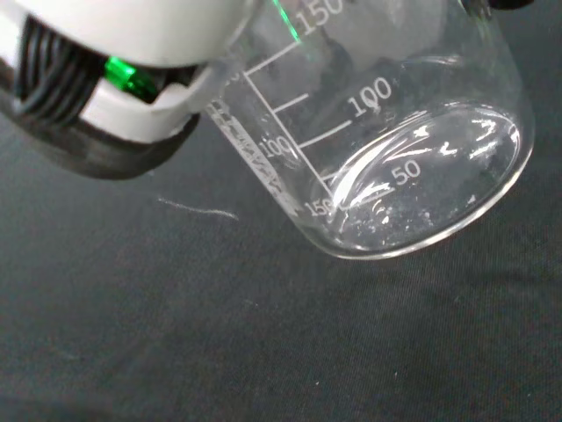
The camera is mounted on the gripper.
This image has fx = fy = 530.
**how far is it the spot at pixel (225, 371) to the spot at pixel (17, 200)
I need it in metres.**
approx. 0.228 metres

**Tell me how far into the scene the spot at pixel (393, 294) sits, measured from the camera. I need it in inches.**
approx. 6.6 inches

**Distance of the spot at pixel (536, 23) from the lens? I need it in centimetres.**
approx. 24.0 centimetres

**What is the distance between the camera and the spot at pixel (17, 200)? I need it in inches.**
approx. 13.3 inches

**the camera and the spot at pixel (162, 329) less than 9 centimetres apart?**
no

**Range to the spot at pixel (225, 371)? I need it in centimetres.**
approx. 17.5 centimetres

